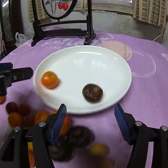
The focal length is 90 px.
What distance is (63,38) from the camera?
0.463 m

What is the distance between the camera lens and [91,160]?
0.120 metres

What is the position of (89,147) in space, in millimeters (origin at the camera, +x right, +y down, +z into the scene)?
(7, 111, 137)

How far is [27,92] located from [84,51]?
232mm

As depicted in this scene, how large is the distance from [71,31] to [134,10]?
65.4 centimetres

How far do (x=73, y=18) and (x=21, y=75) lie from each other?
3.631 feet

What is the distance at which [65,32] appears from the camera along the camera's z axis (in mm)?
443

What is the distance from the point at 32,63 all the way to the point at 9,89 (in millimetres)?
137

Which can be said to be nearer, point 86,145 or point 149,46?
point 86,145

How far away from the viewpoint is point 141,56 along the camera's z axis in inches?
11.60

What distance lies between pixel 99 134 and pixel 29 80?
0.250 m

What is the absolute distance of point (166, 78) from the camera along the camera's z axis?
21.5cm

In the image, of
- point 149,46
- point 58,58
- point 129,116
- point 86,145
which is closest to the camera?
point 129,116

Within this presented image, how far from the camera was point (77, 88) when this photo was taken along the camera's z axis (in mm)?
227

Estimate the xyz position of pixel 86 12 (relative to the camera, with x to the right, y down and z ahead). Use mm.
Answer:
(8, -782, 828)

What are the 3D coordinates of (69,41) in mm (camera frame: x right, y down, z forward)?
(-72, -204, 425)

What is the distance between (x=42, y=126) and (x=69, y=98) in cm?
13.4

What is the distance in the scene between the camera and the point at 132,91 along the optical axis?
207 millimetres

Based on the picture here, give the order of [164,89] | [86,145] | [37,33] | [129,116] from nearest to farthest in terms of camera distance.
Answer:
[129,116] < [86,145] < [164,89] < [37,33]

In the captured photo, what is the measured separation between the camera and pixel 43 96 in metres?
0.188

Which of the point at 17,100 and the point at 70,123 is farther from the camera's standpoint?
the point at 17,100

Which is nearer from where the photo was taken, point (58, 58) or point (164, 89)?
point (164, 89)

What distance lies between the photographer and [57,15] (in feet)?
1.234
